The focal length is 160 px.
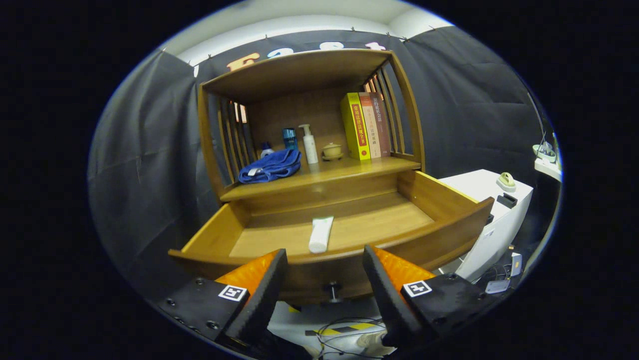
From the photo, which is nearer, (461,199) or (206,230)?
(461,199)

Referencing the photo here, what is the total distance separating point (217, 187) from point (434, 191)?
529 mm

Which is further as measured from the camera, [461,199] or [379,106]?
[379,106]

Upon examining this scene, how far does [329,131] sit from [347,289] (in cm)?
64.5

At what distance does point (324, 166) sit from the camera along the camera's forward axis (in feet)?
1.770

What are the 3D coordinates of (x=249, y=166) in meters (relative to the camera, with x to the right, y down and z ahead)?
(-0.233, -0.071, 0.469)

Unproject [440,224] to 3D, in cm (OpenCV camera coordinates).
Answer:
(14.7, 5.5, 16.4)

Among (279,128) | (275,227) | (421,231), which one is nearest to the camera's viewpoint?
(421,231)

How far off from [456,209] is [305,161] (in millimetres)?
589

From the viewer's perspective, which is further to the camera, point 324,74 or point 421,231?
point 324,74

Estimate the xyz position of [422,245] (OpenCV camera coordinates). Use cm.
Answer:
(12.3, 8.5, 16.7)

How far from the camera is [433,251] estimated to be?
0.573 feet

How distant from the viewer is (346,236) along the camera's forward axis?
330 millimetres

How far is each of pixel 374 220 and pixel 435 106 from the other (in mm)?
1177

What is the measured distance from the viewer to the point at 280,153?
497 mm

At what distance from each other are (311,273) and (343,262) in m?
0.041

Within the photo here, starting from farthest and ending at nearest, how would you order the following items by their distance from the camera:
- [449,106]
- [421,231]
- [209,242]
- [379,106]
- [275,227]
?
1. [449,106]
2. [379,106]
3. [275,227]
4. [209,242]
5. [421,231]

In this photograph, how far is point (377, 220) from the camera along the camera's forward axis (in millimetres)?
370

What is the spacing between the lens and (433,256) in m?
0.179

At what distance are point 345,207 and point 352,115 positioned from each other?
1.132 ft

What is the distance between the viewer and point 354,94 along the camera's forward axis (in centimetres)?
46.8

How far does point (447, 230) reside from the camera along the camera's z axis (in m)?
0.163

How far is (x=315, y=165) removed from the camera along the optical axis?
60.1cm
